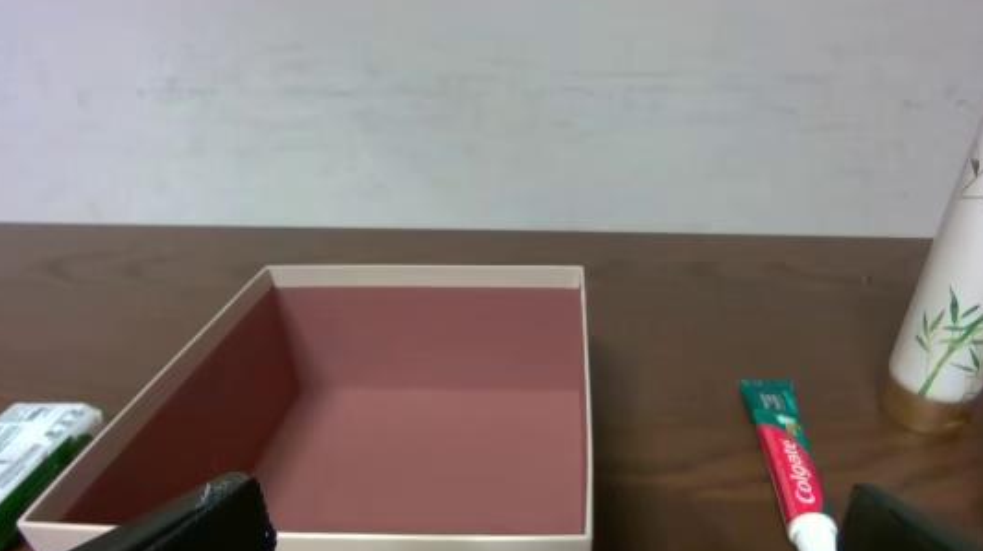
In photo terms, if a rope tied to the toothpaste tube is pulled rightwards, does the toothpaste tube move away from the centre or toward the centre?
away from the centre

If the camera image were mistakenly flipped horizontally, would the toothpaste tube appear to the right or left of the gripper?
left

